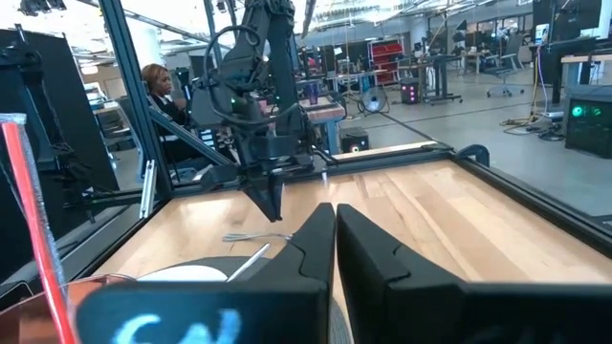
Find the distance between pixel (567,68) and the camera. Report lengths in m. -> About 3.301 metres.
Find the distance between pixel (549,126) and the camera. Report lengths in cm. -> About 341.9 centimetres.
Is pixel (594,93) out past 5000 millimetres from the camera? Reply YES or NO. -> NO.
